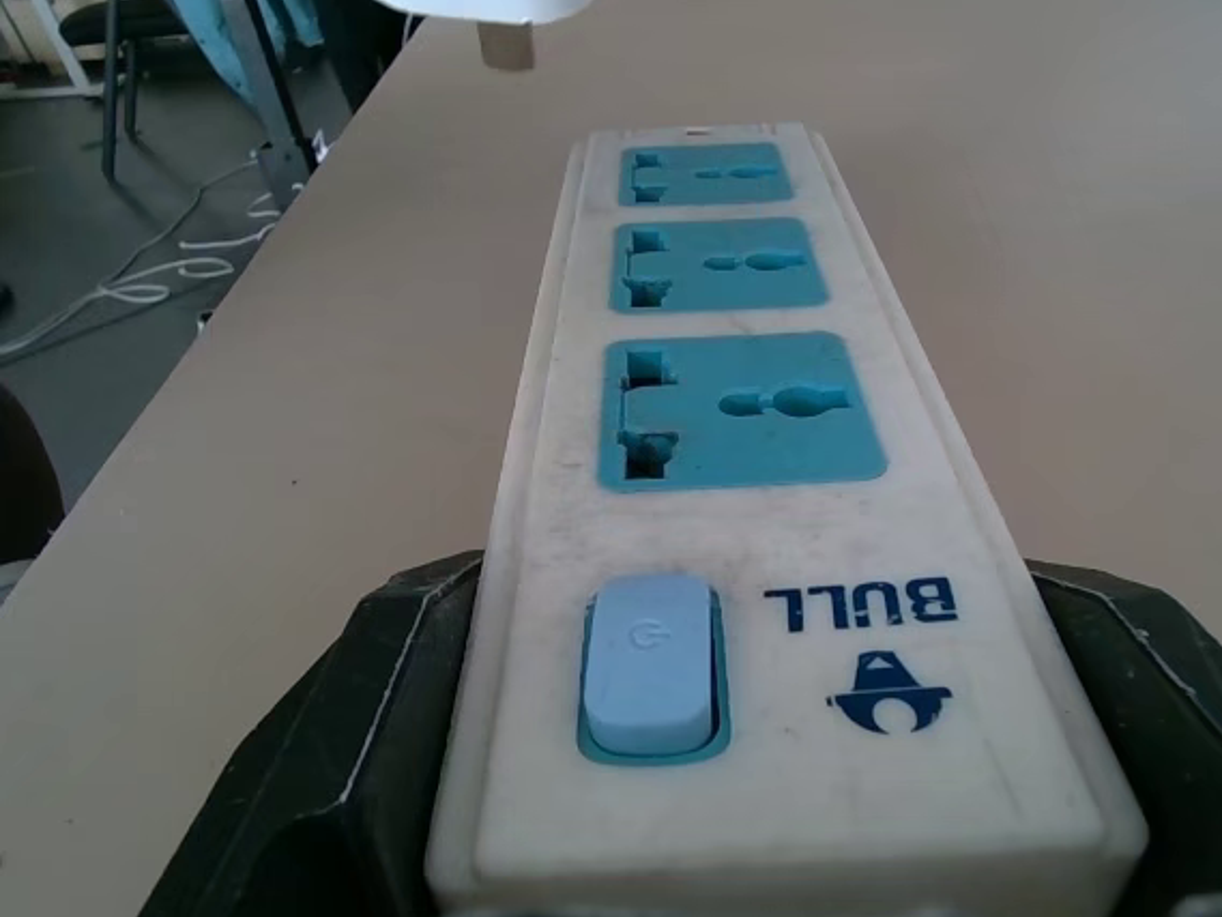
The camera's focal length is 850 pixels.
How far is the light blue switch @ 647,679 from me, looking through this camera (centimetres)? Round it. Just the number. 7
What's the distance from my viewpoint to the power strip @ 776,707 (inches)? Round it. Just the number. 3
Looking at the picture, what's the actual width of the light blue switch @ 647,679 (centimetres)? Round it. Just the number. 1
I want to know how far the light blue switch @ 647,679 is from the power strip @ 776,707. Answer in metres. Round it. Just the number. 0.01
